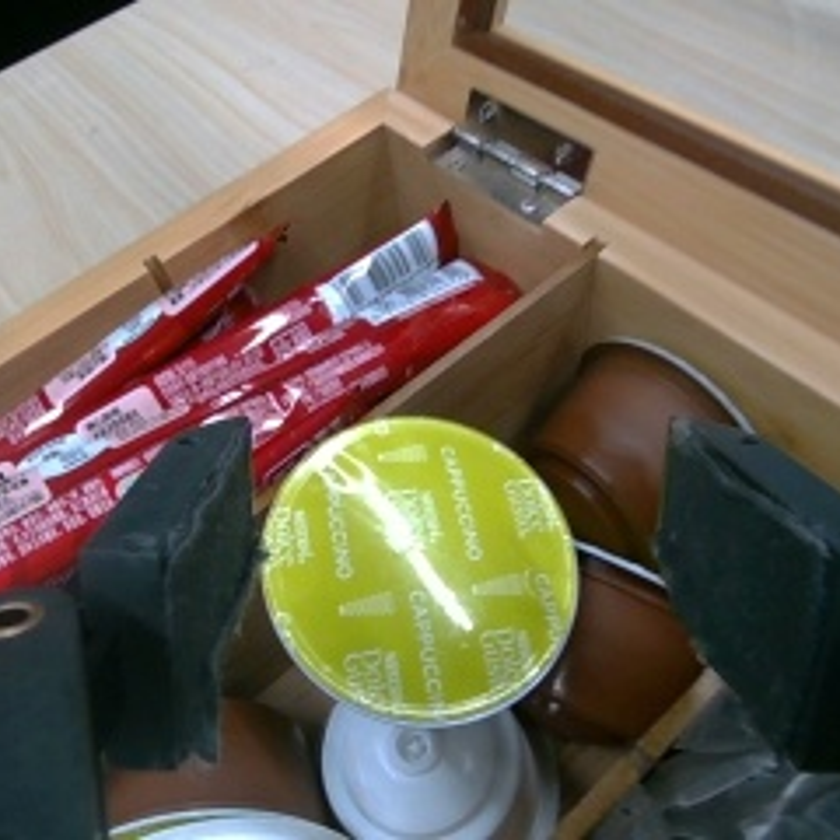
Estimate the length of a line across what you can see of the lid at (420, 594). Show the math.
Real span ≈ 5.2 cm
Endpoints: (420, 418), (420, 722)
Span in pixels = 722 − 418 = 304 px
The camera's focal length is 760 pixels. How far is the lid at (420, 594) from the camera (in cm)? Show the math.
Distance from the camera = focal length × real span / span in pixels = 760 × 5.2 / 304 = 13.0 cm
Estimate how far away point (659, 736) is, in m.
0.104
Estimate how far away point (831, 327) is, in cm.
13.7
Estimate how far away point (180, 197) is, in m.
0.305
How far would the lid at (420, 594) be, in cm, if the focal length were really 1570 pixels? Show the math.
Distance from the camera = focal length × real span / span in pixels = 1570 × 5.2 / 304 = 26.9 cm
